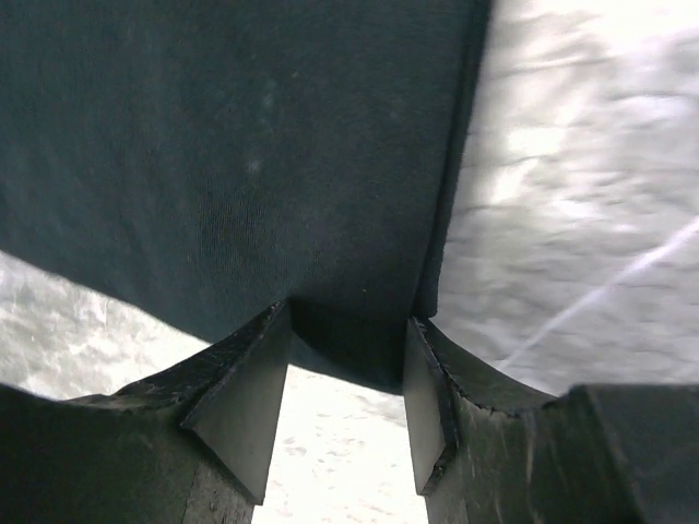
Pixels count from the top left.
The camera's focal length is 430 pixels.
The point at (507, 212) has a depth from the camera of 12.2 cm.
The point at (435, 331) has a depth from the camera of 11.4 cm.
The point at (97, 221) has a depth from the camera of 19.2 cm.
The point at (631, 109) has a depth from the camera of 10.0 cm.
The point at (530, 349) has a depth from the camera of 13.7 cm.
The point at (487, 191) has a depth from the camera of 12.1 cm.
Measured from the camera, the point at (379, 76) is 11.5 cm away.
